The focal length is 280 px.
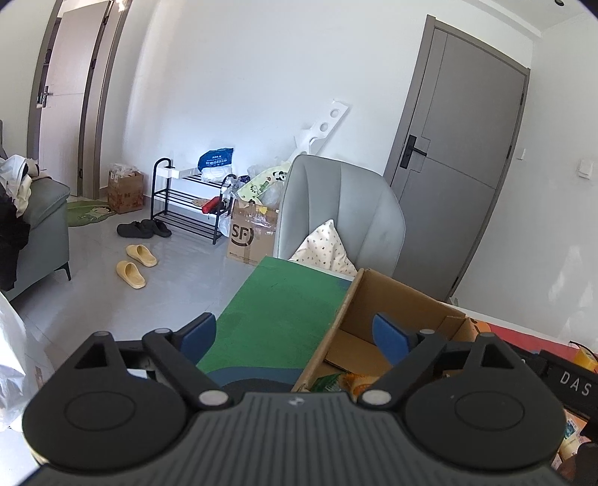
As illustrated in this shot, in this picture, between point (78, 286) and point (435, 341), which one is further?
point (78, 286)

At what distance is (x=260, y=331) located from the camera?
33.6 cm

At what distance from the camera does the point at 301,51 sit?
152.9cm

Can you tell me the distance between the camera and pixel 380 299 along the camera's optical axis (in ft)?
1.073

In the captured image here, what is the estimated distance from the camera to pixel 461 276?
1.864 meters

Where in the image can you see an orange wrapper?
[344, 381]

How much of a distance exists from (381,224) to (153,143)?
6.623 feet

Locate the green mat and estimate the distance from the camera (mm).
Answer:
(276,306), 390 mm

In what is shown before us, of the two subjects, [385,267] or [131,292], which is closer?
[385,267]

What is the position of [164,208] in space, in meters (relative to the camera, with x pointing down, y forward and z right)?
(-0.352, 2.150, -1.100)

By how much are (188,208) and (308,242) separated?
5.215 ft

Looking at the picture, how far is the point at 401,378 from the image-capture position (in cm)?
6.7

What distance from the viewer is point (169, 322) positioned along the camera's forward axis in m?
1.242

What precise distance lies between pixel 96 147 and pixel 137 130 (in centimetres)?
41.7

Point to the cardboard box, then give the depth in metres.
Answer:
(388, 299), 0.322 metres

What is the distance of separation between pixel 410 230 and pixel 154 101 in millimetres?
2274

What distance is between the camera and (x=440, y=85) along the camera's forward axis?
4.648 feet

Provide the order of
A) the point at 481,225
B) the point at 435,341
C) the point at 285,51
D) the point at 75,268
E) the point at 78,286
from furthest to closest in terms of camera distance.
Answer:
the point at 481,225 → the point at 285,51 → the point at 75,268 → the point at 78,286 → the point at 435,341

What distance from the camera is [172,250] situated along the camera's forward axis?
1.784 m

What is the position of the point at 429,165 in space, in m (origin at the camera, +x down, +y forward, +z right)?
(-0.573, 1.650, 0.905)
